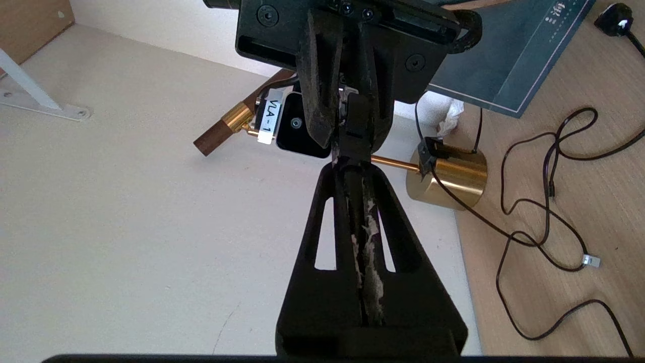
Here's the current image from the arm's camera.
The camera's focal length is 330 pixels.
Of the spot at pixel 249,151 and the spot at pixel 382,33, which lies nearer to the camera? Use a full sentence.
Depth-wise, of the spot at pixel 249,151 and the spot at pixel 382,33, the nearer is the spot at pixel 382,33.

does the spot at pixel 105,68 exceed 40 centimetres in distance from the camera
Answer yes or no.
Yes.

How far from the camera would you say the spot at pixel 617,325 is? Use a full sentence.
From the viewpoint of this photo, the spot at pixel 617,325 is 31.7 centimetres away.

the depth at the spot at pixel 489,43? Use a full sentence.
In camera coordinates, the spot at pixel 489,43 has a depth of 46.5 centimetres.

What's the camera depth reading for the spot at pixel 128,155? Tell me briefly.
The spot at pixel 128,155 sits 58.7 centimetres from the camera.

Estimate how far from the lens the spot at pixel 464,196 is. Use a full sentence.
The camera depth at the spot at pixel 464,196 is 59.4 centimetres.

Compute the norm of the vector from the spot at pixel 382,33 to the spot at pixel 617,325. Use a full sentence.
The 3D distance between the spot at pixel 382,33 and the spot at pixel 617,325 comes to 36.7 centimetres.

